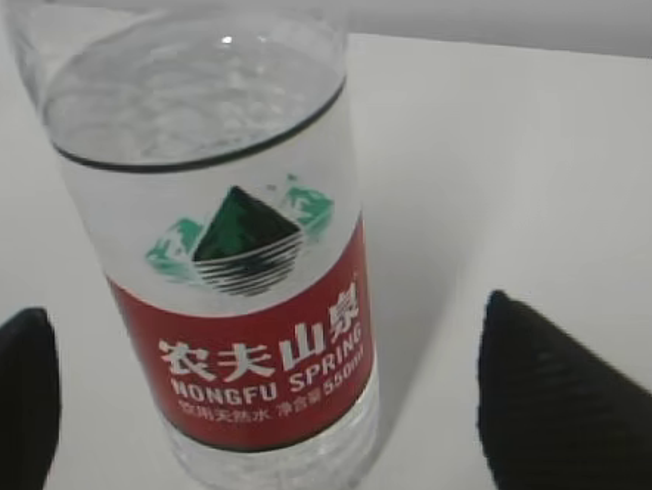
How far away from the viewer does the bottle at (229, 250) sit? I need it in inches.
roughly 5.6 in
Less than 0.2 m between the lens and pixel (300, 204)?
yes
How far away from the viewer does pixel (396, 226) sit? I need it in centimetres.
roughly 30.1 cm
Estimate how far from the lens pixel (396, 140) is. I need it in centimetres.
roughly 34.6 cm
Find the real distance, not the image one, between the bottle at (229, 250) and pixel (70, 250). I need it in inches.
roughly 7.5 in
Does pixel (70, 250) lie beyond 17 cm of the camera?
yes
